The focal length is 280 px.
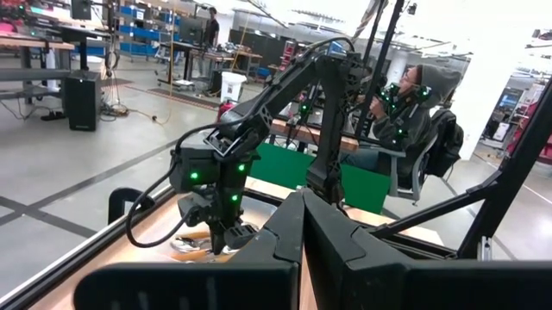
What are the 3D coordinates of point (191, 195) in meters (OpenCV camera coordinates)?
(-0.152, 0.068, 0.490)

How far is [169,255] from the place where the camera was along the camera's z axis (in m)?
0.520

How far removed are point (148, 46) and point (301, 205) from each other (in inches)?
249.52

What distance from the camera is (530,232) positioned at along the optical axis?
120.19 inches

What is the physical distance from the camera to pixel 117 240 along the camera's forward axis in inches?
20.63

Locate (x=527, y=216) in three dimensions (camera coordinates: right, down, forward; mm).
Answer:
(3093, 737, 3419)

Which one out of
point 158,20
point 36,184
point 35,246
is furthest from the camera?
point 158,20

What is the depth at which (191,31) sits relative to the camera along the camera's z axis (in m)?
5.017

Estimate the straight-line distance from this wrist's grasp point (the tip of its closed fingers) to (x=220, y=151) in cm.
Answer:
36.0

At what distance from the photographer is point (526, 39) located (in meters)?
4.073

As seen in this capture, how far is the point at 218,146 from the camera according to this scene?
0.461 m

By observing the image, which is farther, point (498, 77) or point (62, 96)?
point (498, 77)

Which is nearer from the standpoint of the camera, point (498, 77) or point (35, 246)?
point (35, 246)

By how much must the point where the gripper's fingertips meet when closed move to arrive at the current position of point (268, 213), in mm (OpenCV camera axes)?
(-33, 121, 589)

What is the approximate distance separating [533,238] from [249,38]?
16.089ft

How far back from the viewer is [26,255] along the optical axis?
1.468 m

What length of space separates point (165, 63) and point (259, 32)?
2.071 m

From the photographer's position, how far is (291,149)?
1650 mm

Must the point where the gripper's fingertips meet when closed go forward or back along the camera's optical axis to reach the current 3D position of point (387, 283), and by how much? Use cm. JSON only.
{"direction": "back", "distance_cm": 6.8}

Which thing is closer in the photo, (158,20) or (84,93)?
(84,93)

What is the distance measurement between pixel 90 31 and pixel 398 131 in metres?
3.910

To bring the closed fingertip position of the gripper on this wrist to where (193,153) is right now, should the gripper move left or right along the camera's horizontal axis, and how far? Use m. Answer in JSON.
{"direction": "left", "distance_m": 0.140}

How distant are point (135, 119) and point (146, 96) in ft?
4.491

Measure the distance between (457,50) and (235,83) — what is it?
12.065 ft

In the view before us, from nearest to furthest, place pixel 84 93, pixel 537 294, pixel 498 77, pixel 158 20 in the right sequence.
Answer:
pixel 537 294 < pixel 84 93 < pixel 498 77 < pixel 158 20

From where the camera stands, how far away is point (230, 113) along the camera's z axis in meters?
0.486

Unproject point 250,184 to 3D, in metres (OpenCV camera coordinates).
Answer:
(-0.081, 0.082, 0.832)
